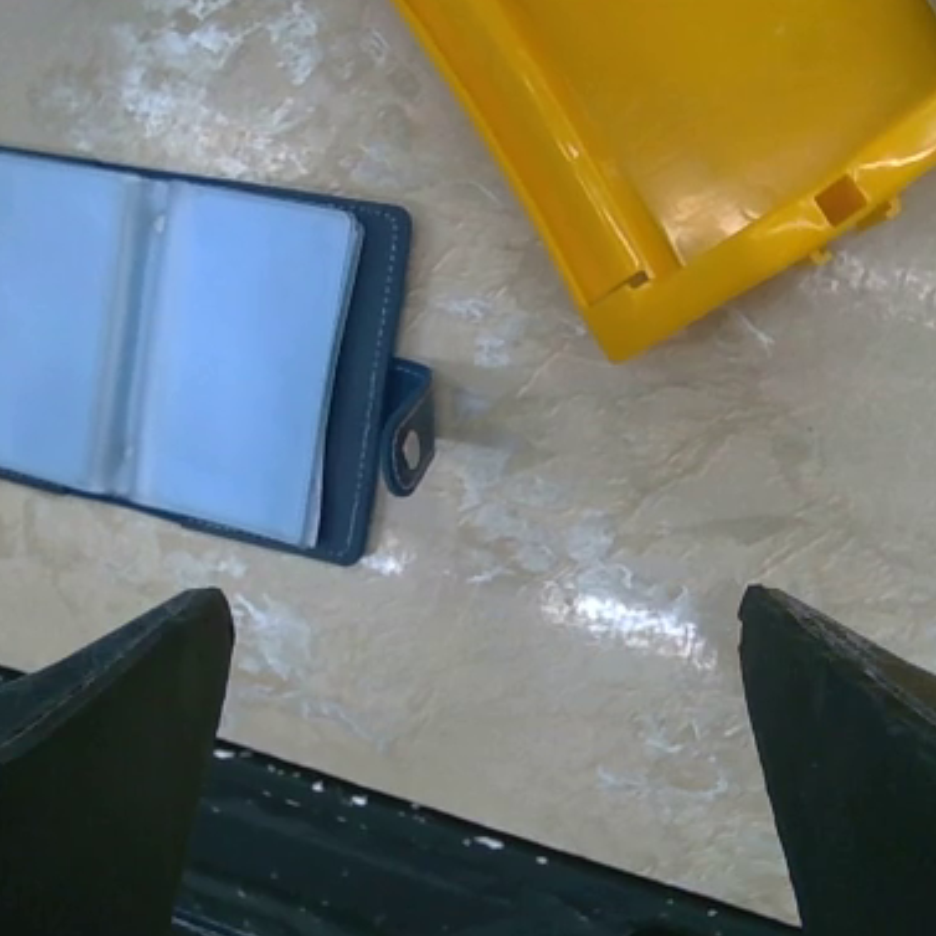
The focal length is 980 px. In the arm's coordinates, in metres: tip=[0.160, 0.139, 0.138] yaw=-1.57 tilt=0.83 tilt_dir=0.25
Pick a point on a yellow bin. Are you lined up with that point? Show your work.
Yellow bin: at (708, 75)
Where the gripper would land if it went straight down: (607, 520)
Offset right in the image ≈ 0.027 m
Offset up in the image ≈ 0.115 m
Image right, in the arm's axes = (cos(yaw), sin(yaw)) = (cos(-1.57), sin(-1.57)) = (0.001, -1.000)
Image up, in the arm's axes = (-sin(yaw), cos(yaw)) = (1.000, 0.001)
Move = offset right × image right + offset up × image up = 0.027 × (0.001, -1.000) + 0.115 × (1.000, 0.001) = (0.115, -0.027) m
New position = tip + move = (0.160, 0.139) + (0.115, -0.027) = (0.275, 0.112) m
Distance to move = √(0.115² + (-0.027)²) = 0.118 m
Lined up (within 0.02 m)? 0.118 ≥ 0.02, so no
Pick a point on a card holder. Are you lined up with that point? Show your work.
Card holder: at (356, 453)
Where the gripper would land if it went straight down: (607, 520)
Offset right in the image ≈ -0.070 m
Offset up in the image ≈ 0.019 m
Image right, in the arm's axes = (cos(yaw), sin(yaw)) = (cos(-1.57), sin(-1.57)) = (0.001, -1.000)
Image up, in the arm's axes = (-sin(yaw), cos(yaw)) = (1.000, 0.001)
Move = offset right × image right + offset up × image up = -0.070 × (0.001, -1.000) + 0.019 × (1.000, 0.001) = (0.019, 0.070) m
New position = tip + move = (0.160, 0.139) + (0.019, 0.070) = (0.179, 0.209) m
Distance to move = √(0.019² + 0.070²) = 0.073 m
Lined up (within 0.02 m)? 0.073 ≥ 0.02, so no
